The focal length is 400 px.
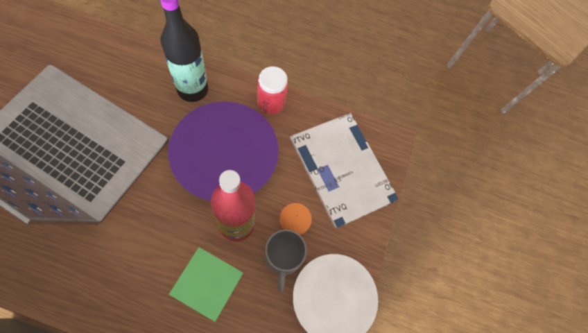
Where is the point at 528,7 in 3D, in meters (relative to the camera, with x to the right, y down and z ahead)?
(1.074, -0.728, 1.845)

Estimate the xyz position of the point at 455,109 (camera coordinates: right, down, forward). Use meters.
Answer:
(0.867, -0.306, 2.158)

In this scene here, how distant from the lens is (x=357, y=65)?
2196 millimetres

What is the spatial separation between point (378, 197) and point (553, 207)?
61.42 inches

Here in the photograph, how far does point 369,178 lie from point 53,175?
2.270ft

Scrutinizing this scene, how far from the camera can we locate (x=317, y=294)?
83.6cm

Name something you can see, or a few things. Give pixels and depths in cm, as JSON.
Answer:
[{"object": "mug", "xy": [284, 254], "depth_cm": 85.9}, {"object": "bottle", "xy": [183, 54], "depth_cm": 79.7}, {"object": "book", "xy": [343, 170], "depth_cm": 92.9}, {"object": "jar", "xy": [272, 90], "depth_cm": 87.7}]

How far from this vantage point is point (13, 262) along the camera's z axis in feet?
2.643

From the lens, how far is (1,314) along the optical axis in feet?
5.276

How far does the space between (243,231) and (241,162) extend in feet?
0.643

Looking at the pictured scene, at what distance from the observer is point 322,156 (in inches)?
36.87

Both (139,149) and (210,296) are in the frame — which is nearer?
(210,296)

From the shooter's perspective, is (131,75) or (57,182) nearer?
(57,182)

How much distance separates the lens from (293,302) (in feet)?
2.659

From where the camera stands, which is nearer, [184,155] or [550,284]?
[184,155]

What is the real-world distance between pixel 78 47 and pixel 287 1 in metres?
1.548

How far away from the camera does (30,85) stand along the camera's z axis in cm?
93.1

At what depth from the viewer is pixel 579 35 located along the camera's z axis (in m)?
1.814
